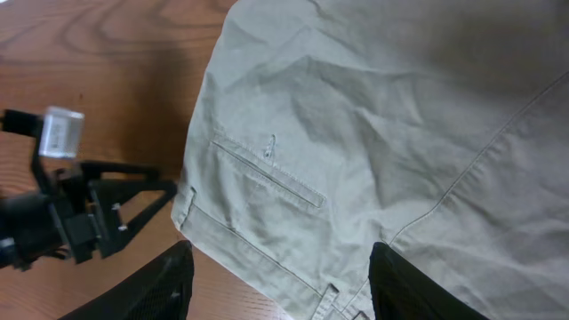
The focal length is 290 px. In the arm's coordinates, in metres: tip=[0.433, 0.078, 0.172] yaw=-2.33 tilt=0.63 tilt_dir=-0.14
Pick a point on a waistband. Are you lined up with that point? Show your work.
Waistband: at (249, 249)
Where the gripper would land if lowered vertically: (361, 211)
Error right in the picture ≈ -0.115 m
Error up in the picture ≈ -0.044 m
Picture right, in the arm's axes = (cos(yaw), sin(yaw)) = (cos(-2.33), sin(-2.33)) = (-0.688, -0.725)
Picture up, in the arm's axes = (-sin(yaw), cos(yaw)) = (0.725, -0.688)
Move = error right × picture right + error up × picture up = -0.115 × (-0.688, -0.725) + (-0.044) × (0.725, -0.688) = (0.047, 0.114) m
Goal = tip + move = (0.433, 0.078) + (0.047, 0.114) = (0.480, 0.192) m
Distance to move = √(0.047² + 0.114²) = 0.123 m
Lined up (within 0.02 m)? 0.123 ≥ 0.02, so no
